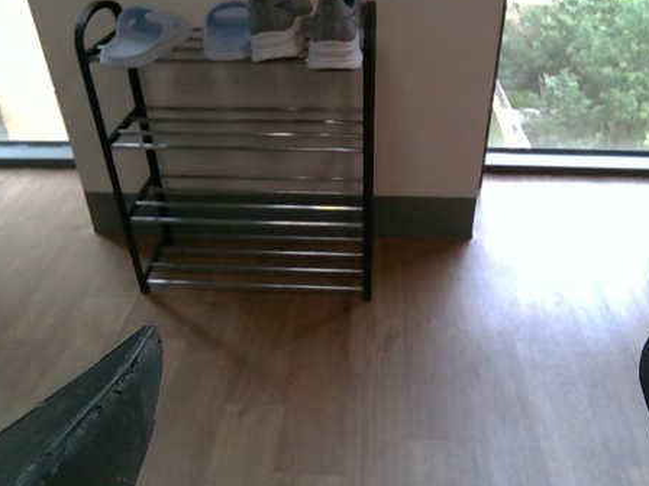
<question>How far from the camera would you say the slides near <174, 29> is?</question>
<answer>around 1026 mm</answer>
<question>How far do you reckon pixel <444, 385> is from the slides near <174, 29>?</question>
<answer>around 788 mm</answer>
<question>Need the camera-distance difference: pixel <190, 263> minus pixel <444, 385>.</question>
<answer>around 254 mm</answer>
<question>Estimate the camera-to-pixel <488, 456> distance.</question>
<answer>around 891 mm</answer>
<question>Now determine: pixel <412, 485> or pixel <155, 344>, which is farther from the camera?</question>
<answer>pixel <412, 485></answer>
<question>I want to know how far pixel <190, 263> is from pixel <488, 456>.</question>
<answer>around 711 mm</answer>
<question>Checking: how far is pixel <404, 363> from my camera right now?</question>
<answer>around 1041 mm</answer>
